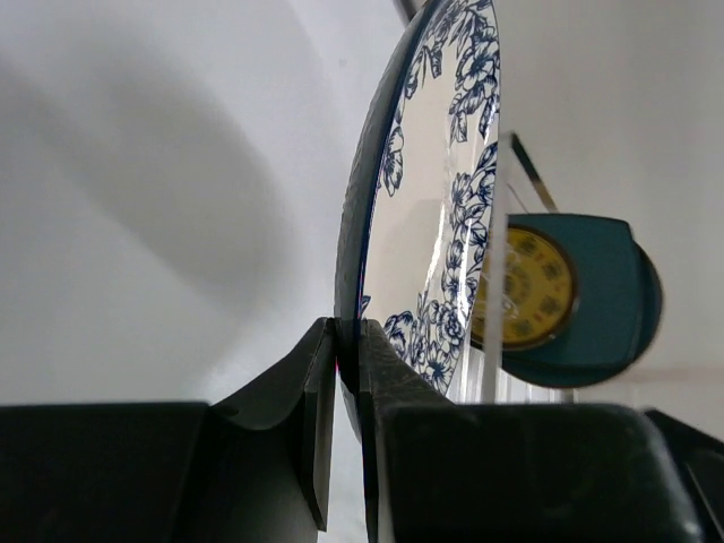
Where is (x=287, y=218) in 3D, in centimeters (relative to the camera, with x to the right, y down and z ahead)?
(-5.9, -4.5, 33.6)

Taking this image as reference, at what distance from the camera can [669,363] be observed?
91.9cm

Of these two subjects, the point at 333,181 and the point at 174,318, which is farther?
the point at 333,181

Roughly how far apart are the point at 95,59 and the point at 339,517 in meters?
0.356

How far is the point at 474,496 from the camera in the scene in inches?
1.17

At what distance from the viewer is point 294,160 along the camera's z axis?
0.346 m

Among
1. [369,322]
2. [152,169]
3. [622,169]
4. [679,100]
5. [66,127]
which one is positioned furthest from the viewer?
[622,169]

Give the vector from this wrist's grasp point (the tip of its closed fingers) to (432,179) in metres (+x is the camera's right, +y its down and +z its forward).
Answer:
(0.036, -0.060, 0.047)

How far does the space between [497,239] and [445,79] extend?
235 millimetres

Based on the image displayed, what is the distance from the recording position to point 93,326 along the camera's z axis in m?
0.219

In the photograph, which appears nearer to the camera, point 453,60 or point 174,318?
point 453,60

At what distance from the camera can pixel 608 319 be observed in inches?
18.40

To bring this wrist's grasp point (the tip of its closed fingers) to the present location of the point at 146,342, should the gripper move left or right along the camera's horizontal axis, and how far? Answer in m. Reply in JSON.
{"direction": "left", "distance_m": 0.113}

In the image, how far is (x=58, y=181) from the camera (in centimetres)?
20.9

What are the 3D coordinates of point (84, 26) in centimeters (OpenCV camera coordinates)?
(-14.1, -12.6, 21.9)

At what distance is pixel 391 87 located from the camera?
0.129m

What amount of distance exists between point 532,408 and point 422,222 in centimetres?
16.7

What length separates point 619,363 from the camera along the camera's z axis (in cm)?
45.0

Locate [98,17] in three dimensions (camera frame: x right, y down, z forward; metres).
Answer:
(-0.137, -0.134, 0.225)

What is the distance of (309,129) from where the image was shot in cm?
36.4

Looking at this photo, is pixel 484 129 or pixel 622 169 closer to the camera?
pixel 484 129

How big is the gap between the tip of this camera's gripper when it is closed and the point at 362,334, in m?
0.026

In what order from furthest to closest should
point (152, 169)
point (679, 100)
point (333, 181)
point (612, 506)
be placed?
point (679, 100), point (333, 181), point (152, 169), point (612, 506)

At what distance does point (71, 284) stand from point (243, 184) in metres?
0.125

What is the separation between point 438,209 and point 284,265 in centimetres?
15.7

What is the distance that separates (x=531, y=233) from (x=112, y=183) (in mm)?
432

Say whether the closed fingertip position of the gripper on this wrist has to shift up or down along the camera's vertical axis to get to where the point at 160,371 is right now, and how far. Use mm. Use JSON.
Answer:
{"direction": "down", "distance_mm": 36}
